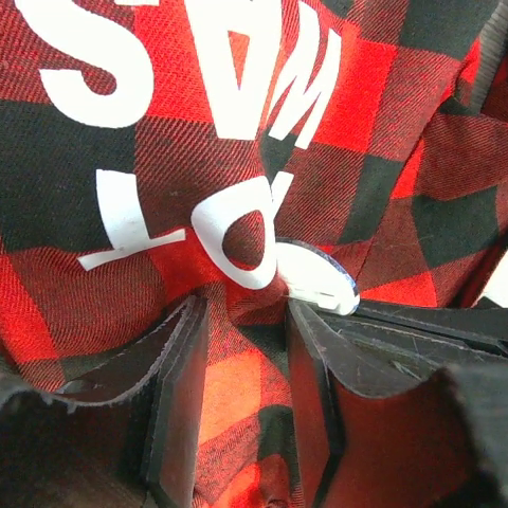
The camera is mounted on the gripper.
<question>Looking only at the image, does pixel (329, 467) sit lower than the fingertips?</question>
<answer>yes</answer>
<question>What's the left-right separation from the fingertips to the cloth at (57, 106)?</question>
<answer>4.1 centimeters left</answer>
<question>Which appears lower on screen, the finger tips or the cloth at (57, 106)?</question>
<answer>the finger tips</answer>
